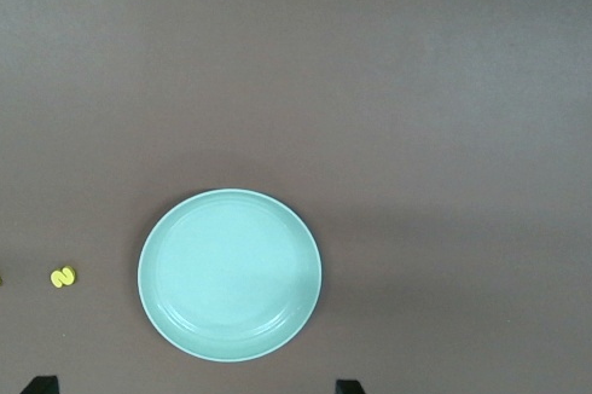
Would the blue plate go between two walls 0.1 m apart? Answer: no
